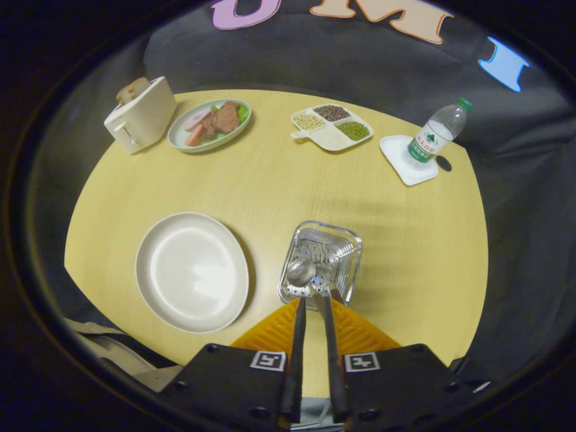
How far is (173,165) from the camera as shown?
0.384 metres

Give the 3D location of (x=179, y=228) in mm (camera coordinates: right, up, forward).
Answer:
(-188, -21, 302)

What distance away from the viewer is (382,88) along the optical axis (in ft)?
1.417

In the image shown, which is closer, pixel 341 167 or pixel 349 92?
pixel 341 167

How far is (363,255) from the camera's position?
0.292 metres

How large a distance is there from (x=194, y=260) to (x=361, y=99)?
0.679 m

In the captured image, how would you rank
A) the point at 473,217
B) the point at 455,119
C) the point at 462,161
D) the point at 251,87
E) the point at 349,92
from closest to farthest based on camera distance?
the point at 455,119, the point at 473,217, the point at 462,161, the point at 349,92, the point at 251,87

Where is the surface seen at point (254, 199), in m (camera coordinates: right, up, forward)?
(-0.060, 0.033, 0.341)

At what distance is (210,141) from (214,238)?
0.257m

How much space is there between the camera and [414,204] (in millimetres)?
329

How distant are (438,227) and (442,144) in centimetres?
18.9

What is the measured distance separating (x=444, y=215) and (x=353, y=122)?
326 mm

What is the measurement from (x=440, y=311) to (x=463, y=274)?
10.6 centimetres

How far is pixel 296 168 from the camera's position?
0.368 m

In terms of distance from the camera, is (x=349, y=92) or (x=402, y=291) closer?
(x=402, y=291)

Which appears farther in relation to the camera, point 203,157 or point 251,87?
point 251,87

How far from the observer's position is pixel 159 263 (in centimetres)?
28.3

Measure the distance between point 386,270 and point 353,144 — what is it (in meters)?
0.296

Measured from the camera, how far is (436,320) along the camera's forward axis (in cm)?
23.1

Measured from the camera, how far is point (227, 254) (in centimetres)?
28.9

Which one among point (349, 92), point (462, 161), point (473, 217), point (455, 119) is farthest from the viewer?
point (349, 92)

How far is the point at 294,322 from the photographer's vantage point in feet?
0.332

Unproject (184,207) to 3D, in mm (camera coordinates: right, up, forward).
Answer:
(-198, 20, 337)
